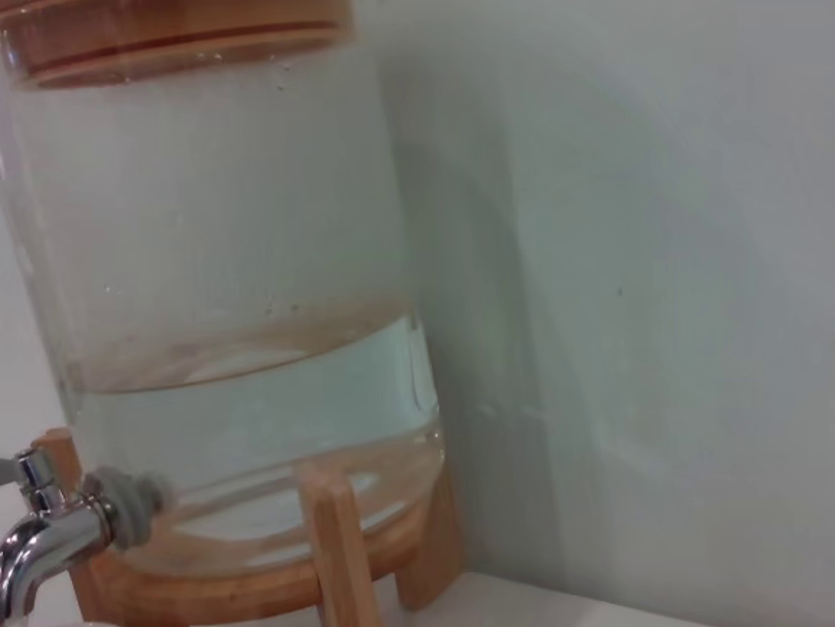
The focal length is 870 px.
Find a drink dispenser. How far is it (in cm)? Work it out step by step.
Pixel: (203, 196)
Edge pixels: (29, 288), (402, 229)
Span in the image = sqrt((402 - 29)^2 + (288 - 229)^2) = 378 px
Actual span: about 14.1 cm
Depth = focal length * actual span / span in the image = 870 * 14.1 / 378 = 32.5 cm
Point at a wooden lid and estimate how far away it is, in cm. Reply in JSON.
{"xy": [78, 29], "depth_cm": 28.1}
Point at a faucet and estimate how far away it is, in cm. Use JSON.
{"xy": [113, 506], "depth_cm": 32.2}
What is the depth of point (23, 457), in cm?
31.1
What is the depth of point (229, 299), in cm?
31.0
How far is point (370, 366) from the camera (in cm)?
34.0
